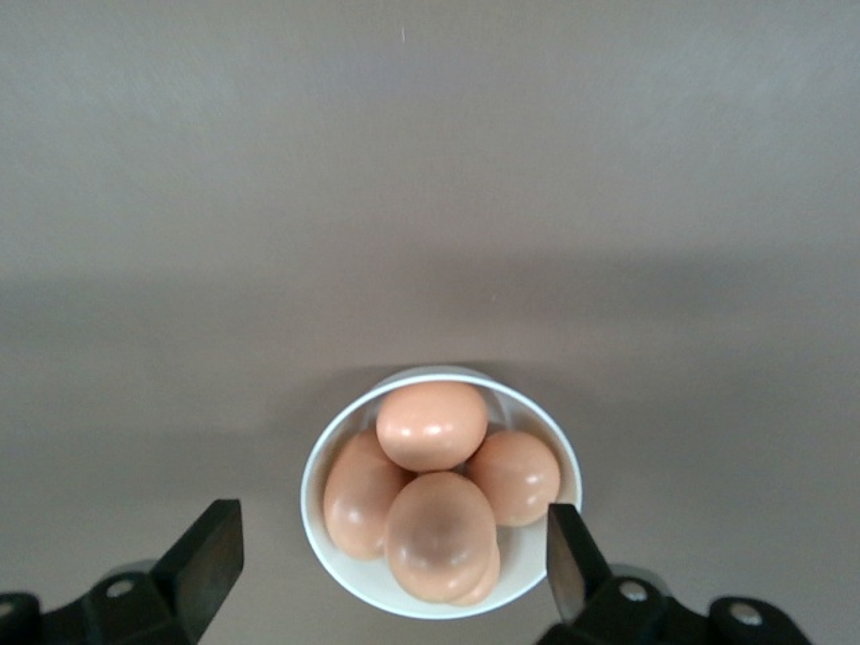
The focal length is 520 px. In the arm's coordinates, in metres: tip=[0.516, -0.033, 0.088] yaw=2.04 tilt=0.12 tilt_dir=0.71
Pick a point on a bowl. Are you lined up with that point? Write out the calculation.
Bowl: pixel (368, 581)
Where the gripper would land: (401, 444)
Gap right in the image ≈ -0.017 m
Gap up in the image ≈ -0.071 m
Image right, in the arm's axes = (cos(yaw), sin(yaw)) = (cos(2.04), sin(2.04)) = (-0.452, 0.892)
Image up, in the arm's axes = (-sin(yaw), cos(yaw)) = (-0.892, -0.452)
Move = gap right × image right + gap up × image up = -0.017 × (-0.452, 0.892) + (-0.071) × (-0.892, -0.452) = (0.071, 0.017) m
Target = tip + move = (0.516, -0.033) + (0.071, 0.017) = (0.587, -0.016) m
Distance to move = √(0.071² + 0.017²) = 0.073 m
Lined up (within 0.02 m)? 0.073 ≥ 0.02, so no
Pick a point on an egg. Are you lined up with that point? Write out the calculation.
Egg: pixel (432, 423)
Where the gripper would land: (401, 444)
Gap right in the image ≈ 0.012 m
Gap up in the image ≈ 0.008 m
Image right, in the arm's axes = (cos(yaw), sin(yaw)) = (cos(2.04), sin(2.04)) = (-0.452, 0.892)
Image up, in the arm's axes = (-sin(yaw), cos(yaw)) = (-0.892, -0.452)
Move = gap right × image right + gap up × image up = 0.012 × (-0.452, 0.892) + 0.008 × (-0.892, -0.452) = (-0.013, 0.007) m
Target = tip + move = (0.516, -0.033) + (-0.013, 0.007) = (0.503, -0.026) m
Distance to move = √((-0.013)² + 0.007²) = 0.015 m
Lined up (within 0.02 m)? 0.015 < 0.02, so yes
